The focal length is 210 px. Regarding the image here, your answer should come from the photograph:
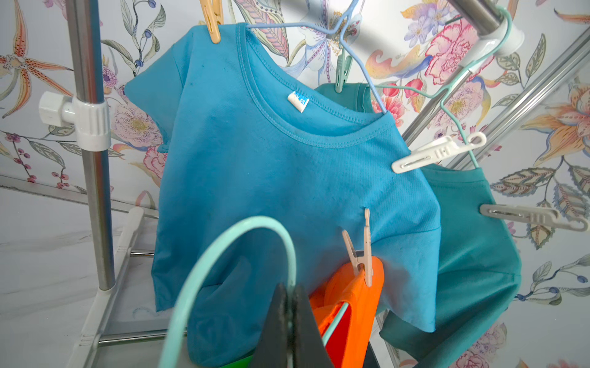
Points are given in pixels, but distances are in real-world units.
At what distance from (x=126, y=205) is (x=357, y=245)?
63.0cm

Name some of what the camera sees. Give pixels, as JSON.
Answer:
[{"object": "mint wire hanger", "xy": [255, 219]}, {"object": "beige clothespin", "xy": [360, 254]}]

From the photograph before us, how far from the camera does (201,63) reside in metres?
0.262

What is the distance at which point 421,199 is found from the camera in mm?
215

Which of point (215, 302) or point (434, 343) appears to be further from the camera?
point (215, 302)

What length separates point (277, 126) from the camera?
0.255 m

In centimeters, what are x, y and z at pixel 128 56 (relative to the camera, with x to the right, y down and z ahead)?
(-31.5, -22.2, 39.8)

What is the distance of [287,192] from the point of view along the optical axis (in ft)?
0.971

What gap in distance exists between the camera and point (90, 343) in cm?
33.1

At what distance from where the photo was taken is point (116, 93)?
43.5 cm

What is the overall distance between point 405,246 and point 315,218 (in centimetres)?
11.0

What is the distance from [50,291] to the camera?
1.254ft

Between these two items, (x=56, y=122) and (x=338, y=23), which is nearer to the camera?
(x=56, y=122)

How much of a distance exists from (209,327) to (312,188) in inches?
14.52

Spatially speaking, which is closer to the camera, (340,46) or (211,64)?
(211,64)

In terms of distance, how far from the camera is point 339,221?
0.263 metres

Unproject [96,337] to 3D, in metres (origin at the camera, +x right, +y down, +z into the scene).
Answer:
(-0.323, 0.245, 0.340)

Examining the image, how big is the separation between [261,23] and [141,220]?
0.504 meters
